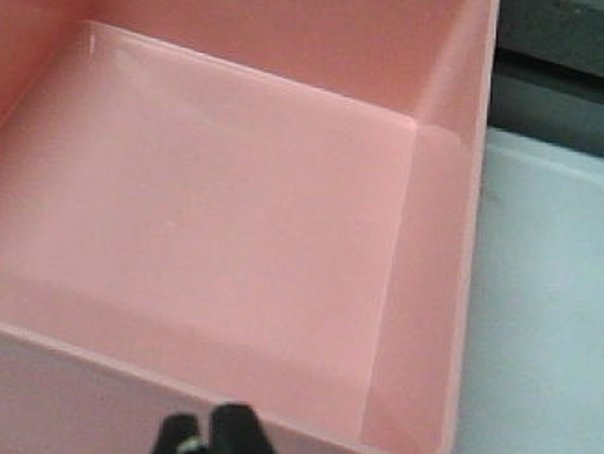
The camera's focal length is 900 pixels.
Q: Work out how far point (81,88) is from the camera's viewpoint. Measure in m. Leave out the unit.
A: 0.499
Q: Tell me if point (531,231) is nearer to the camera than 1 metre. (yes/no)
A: Yes.
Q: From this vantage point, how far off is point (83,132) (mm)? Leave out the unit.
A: 473
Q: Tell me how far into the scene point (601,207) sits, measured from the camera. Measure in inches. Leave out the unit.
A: 21.2
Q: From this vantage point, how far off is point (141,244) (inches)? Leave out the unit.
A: 16.8
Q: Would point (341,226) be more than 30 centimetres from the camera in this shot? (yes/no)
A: Yes.
